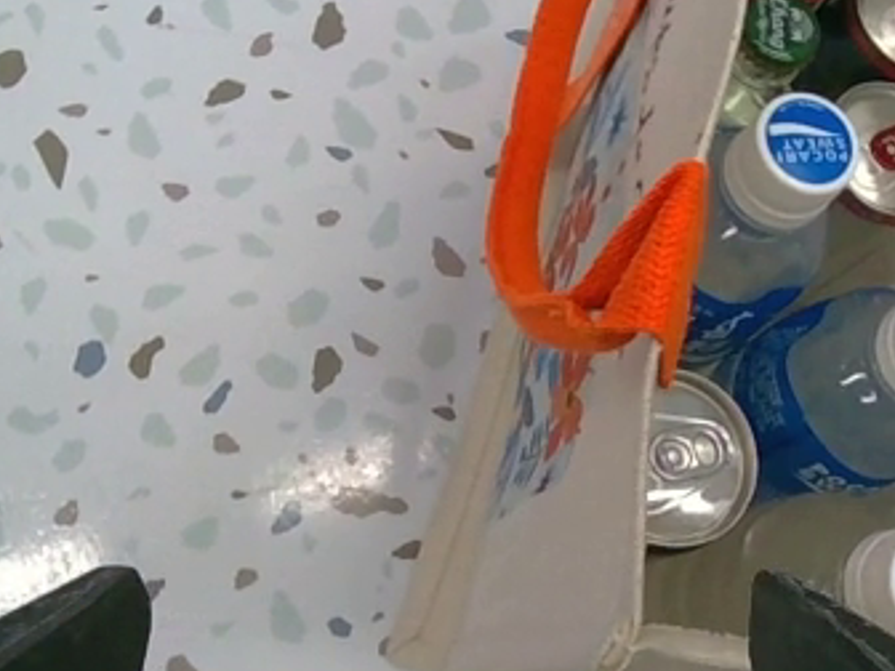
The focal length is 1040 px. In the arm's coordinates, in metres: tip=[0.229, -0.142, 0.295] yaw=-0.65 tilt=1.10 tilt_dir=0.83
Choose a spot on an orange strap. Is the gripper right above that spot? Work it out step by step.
Orange strap: pixel (635, 291)
Going straight down, the gripper lands at: (348, 655)
Gap right in the image: about 0.041 m
Gap up in the image: about 0.061 m
Image right, in the arm's axes = (cos(yaw), sin(yaw)) = (cos(-0.65), sin(-0.65)) = (0.796, -0.605)
Image up, in the arm's axes = (-sin(yaw), cos(yaw)) = (0.605, 0.796)
Move = gap right * image right + gap up * image up = 0.041 * (0.796, -0.605) + 0.061 * (0.605, 0.796) = (0.070, 0.024) m
New position = tip + move = (0.229, -0.142) + (0.070, 0.024) = (0.299, -0.118) m
Length of the move = sqrt(0.070^2 + 0.024^2) = 0.074 m
Lined up (within 0.02 m)? 0.074 >= 0.02, so no
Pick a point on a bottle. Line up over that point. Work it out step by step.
Bottle: pixel (853, 387)
Going straight down, the gripper lands at: (348, 655)
Gap right in the image: about 0.133 m
Gap up in the image: about 0.070 m
Image right, in the arm's axes = (cos(yaw), sin(yaw)) = (cos(-0.65), sin(-0.65)) = (0.796, -0.605)
Image up, in the arm's axes = (-sin(yaw), cos(yaw)) = (0.605, 0.796)
Move = gap right * image right + gap up * image up = 0.133 * (0.796, -0.605) + 0.070 * (0.605, 0.796) = (0.148, -0.025) m
New position = tip + move = (0.229, -0.142) + (0.148, -0.025) = (0.377, -0.167) m
Length of the move = sqrt(0.148^2 + (-0.025)^2) = 0.150 m
Lined up already (within 0.02 m)? 0.150 >= 0.02, so no
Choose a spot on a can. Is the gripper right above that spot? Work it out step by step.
Can: pixel (701, 459)
Going straight down, the gripper lands at: (348, 655)
Gap right in the image: about 0.096 m
Gap up in the image: about 0.053 m
Image right, in the arm's axes = (cos(yaw), sin(yaw)) = (cos(-0.65), sin(-0.65)) = (0.796, -0.605)
Image up, in the arm's axes = (-sin(yaw), cos(yaw)) = (0.605, 0.796)
Move = gap right * image right + gap up * image up = 0.096 * (0.796, -0.605) + 0.053 * (0.605, 0.796) = (0.108, -0.016) m
New position = tip + move = (0.229, -0.142) + (0.108, -0.016) = (0.337, -0.158) m
Length of the move = sqrt(0.108^2 + (-0.016)^2) = 0.109 m
Lined up (within 0.02 m)? 0.109 >= 0.02, so no
